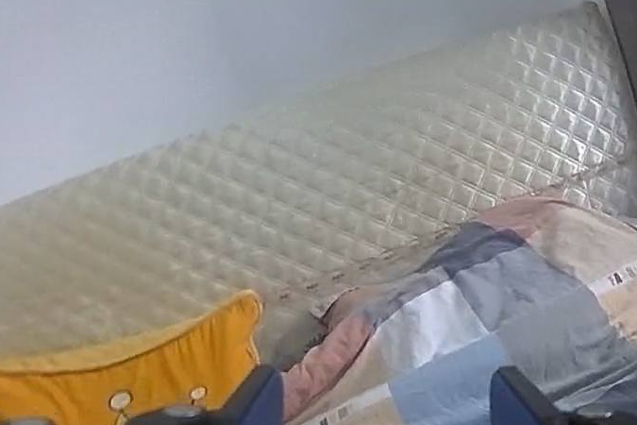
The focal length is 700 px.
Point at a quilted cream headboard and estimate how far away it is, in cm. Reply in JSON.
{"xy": [285, 202], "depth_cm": 141.1}
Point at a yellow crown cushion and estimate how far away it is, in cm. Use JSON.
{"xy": [91, 389], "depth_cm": 122.3}
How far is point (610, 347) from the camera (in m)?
0.931
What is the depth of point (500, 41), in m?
1.486
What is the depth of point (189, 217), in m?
1.383
